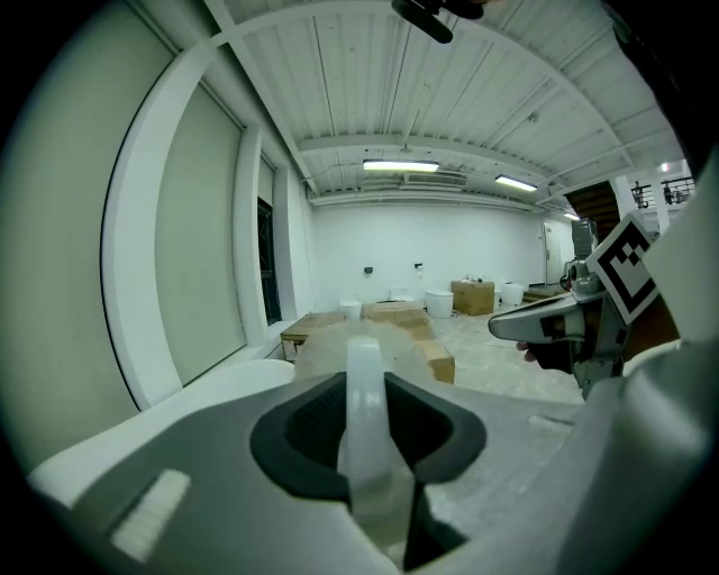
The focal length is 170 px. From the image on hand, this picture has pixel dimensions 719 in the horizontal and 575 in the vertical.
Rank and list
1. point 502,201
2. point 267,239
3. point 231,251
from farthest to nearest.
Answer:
point 502,201 → point 267,239 → point 231,251

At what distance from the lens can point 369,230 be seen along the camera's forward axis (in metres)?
3.420

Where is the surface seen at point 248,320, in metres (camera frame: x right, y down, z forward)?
(-0.945, 0.249, 1.272)

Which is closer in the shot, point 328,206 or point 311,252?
point 311,252

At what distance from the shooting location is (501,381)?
42.37 inches

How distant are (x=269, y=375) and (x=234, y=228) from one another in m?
1.225

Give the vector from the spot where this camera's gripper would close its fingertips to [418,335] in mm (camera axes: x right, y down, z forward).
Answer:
(416, 273, 1087)

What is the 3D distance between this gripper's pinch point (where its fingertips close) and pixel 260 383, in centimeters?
93.5

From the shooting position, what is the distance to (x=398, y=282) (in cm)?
351.4

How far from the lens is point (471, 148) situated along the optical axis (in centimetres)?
182.0

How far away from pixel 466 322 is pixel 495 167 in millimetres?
2937

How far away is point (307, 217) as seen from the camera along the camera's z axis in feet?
9.416

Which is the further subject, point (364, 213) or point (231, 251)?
point (364, 213)

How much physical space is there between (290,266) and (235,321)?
3.389ft

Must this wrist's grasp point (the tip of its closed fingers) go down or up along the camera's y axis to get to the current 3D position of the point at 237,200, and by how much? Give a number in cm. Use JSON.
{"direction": "up", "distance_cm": 84.7}

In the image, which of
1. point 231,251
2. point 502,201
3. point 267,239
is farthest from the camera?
point 502,201

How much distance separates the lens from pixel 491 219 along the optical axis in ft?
11.032

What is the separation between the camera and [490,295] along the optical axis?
9.289 ft

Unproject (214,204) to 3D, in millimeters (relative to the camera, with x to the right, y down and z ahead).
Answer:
(-1113, -655, 966)

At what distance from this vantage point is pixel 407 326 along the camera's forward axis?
4.122 ft

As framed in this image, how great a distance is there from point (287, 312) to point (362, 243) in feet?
6.910

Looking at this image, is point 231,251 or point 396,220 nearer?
point 231,251

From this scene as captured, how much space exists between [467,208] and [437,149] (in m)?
2.090

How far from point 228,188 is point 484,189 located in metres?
4.633

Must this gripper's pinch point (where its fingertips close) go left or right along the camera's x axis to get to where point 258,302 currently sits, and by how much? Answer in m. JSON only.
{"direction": "left", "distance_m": 0.858}

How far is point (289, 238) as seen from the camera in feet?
6.657

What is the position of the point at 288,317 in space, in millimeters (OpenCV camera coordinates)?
(-940, 338, 2080)
